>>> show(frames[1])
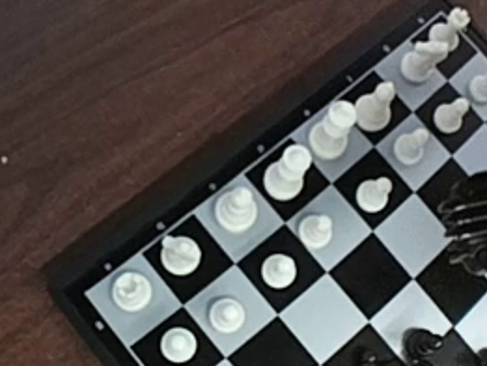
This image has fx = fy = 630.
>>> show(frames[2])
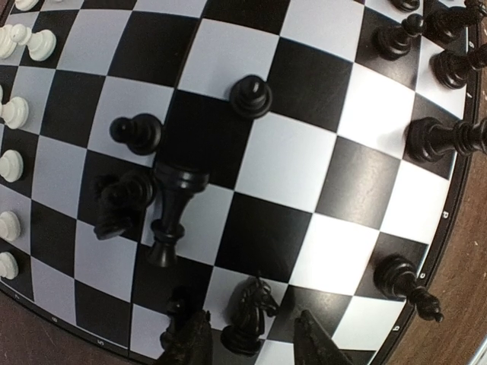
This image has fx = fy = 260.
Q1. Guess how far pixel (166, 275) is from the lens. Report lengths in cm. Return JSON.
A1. {"answer_cm": 9.9}

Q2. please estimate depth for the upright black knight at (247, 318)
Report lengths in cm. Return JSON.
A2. {"answer_cm": 9.3}

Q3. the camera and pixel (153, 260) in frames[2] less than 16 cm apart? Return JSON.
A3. {"answer": true}

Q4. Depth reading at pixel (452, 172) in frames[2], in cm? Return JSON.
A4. {"answer_cm": 9.6}

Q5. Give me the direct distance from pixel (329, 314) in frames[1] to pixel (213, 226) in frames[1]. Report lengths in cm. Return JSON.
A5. {"answer_cm": 7.0}

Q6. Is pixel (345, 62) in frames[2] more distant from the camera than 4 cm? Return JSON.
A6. {"answer": true}

